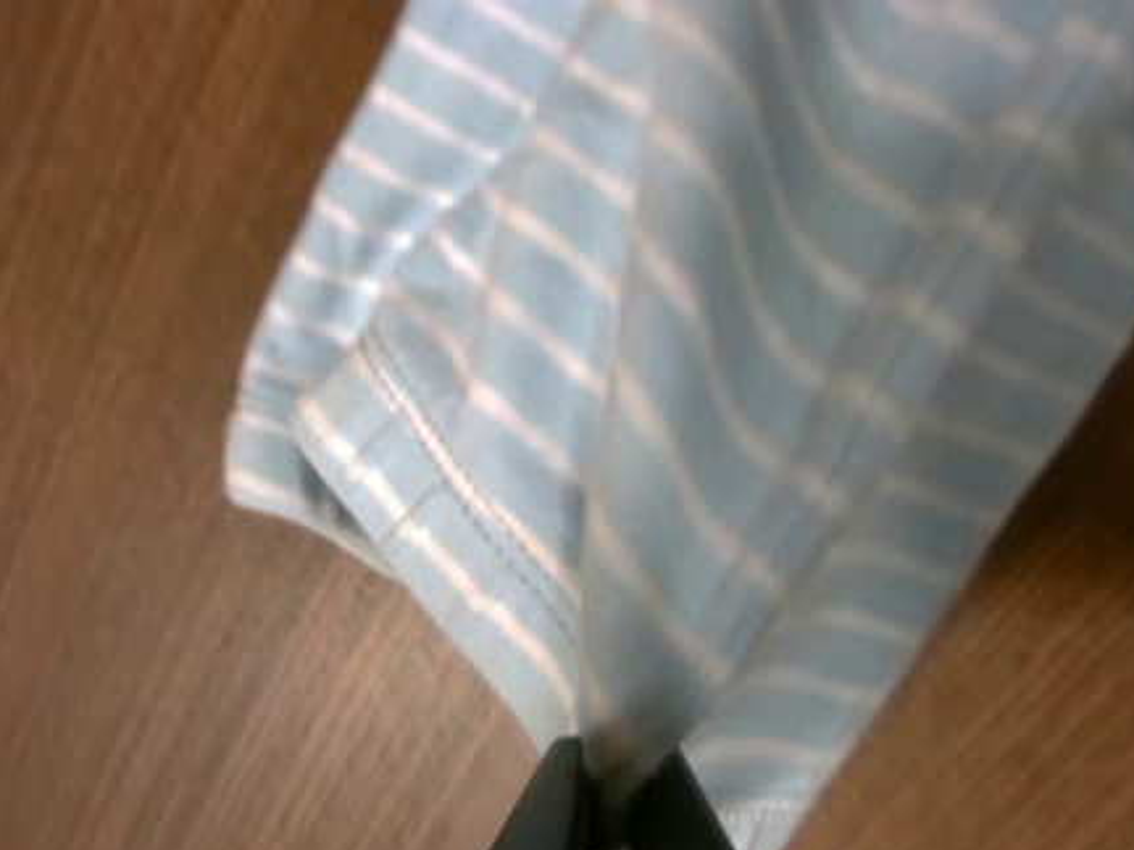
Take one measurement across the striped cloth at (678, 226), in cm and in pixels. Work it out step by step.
Physical size ≈ 12.4 cm
Opposite edges: (387, 55), (1054, 447)
Size in pixels = √((1054 − 387)² + (447 − 55)²) = 774 px
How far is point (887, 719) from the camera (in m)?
0.149
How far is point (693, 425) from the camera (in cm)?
12.6
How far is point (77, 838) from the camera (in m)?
0.203
